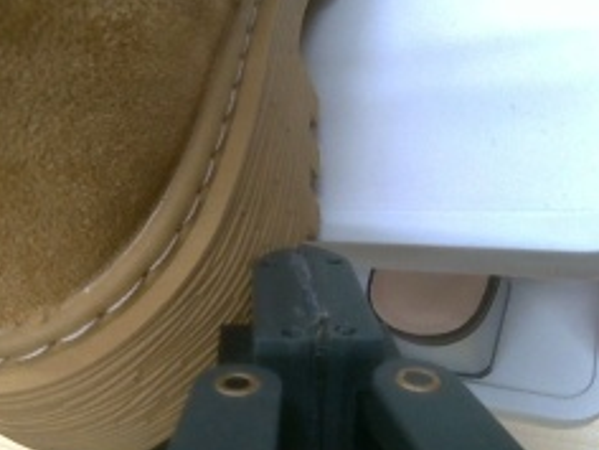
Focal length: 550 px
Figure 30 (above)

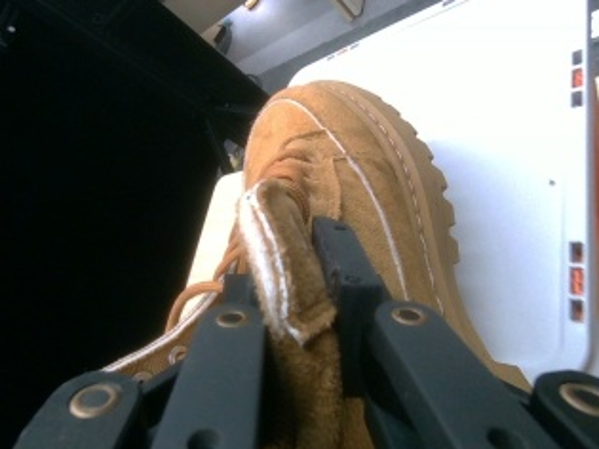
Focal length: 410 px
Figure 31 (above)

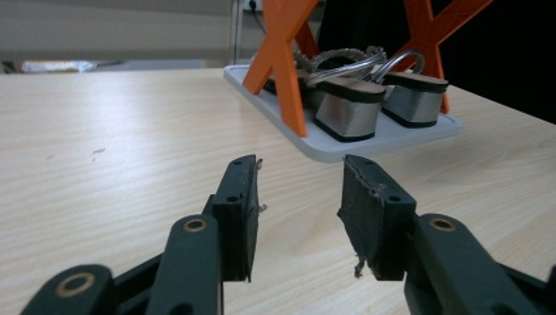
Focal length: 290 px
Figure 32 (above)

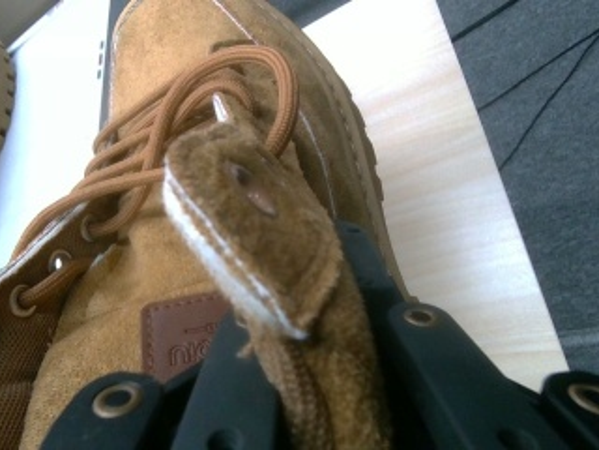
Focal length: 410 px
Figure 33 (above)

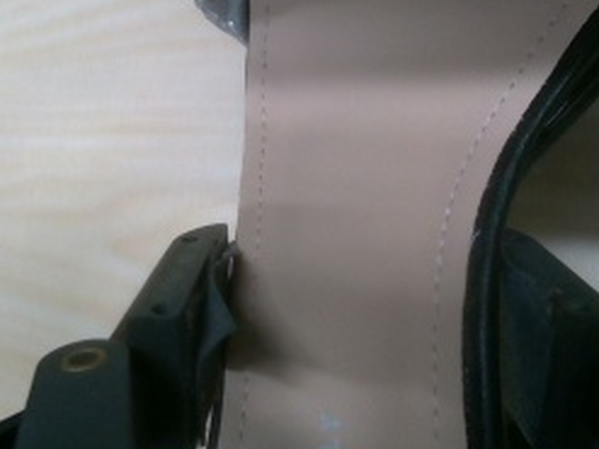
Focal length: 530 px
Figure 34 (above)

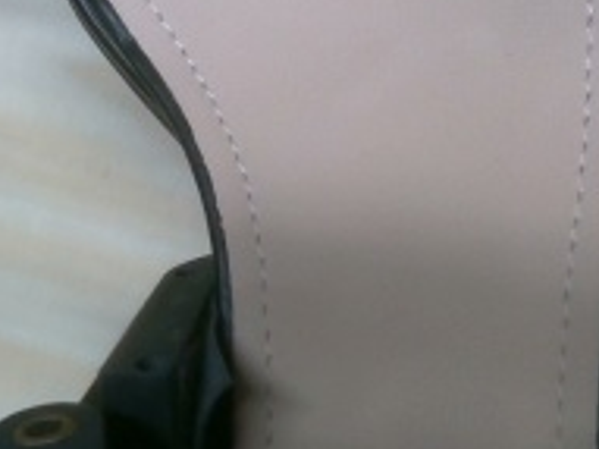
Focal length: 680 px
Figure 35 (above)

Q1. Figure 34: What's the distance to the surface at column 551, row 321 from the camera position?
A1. Maybe 0.072 metres.

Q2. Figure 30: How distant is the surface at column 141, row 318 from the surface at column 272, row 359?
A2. I'd say 0.045 metres.

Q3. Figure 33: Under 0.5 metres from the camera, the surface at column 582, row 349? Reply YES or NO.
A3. NO

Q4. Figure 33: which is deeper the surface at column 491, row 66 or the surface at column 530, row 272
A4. The surface at column 491, row 66.

